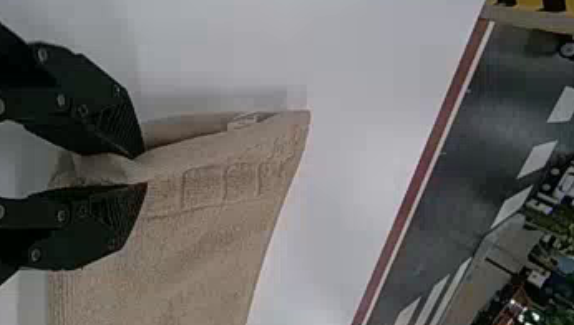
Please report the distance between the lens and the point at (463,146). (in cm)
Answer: 349.9 cm.
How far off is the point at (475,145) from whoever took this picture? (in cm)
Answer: 371.6 cm.
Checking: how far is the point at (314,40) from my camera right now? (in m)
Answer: 0.260 m.
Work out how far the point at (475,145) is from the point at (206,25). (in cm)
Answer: 401.8 cm.
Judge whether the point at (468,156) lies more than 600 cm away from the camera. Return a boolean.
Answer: False
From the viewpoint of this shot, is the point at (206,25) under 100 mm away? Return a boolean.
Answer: False
